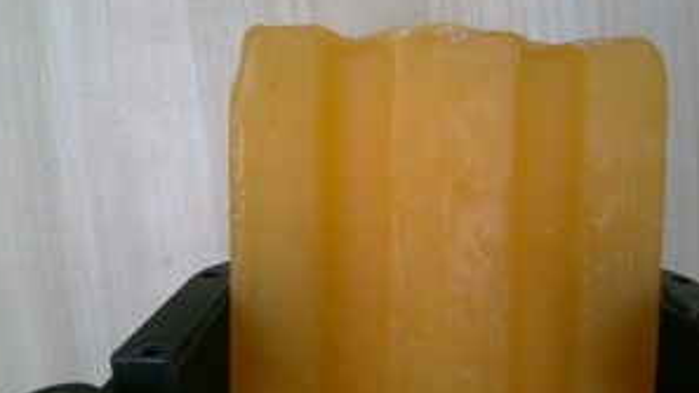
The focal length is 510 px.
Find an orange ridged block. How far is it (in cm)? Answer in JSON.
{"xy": [445, 149], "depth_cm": 7.0}
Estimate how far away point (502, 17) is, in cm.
16.3
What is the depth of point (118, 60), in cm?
16.3
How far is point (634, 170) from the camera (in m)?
0.072
